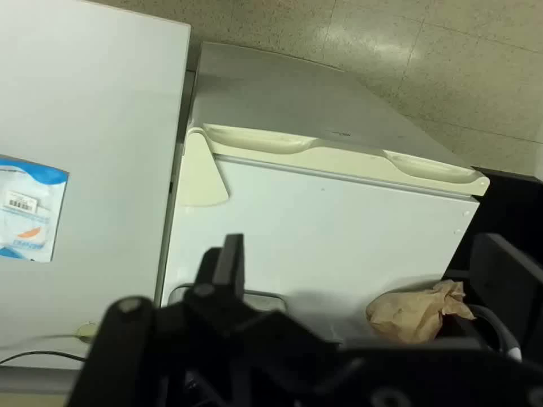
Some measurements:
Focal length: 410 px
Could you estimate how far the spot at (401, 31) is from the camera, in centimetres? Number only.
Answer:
139.6
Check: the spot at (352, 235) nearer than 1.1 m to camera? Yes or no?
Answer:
yes
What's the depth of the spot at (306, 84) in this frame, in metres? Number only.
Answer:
1.071
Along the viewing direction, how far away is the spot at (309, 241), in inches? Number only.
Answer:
26.6
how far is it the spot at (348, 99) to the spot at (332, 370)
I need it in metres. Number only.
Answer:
0.975
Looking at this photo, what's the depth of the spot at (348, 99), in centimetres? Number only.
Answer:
99.8
